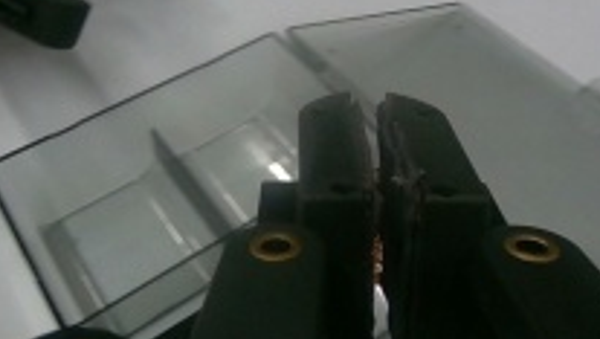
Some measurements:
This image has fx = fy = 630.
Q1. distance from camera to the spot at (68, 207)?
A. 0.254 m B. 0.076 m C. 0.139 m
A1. A.

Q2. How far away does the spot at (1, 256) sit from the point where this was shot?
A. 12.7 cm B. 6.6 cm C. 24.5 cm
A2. C.

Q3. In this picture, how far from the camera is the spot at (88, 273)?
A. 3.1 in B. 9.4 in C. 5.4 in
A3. B.

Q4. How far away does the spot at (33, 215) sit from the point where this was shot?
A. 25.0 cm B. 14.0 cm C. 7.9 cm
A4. A.

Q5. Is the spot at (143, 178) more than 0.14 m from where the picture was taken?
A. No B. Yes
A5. B.

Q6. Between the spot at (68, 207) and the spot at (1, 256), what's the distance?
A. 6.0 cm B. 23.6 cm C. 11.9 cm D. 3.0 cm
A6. D.

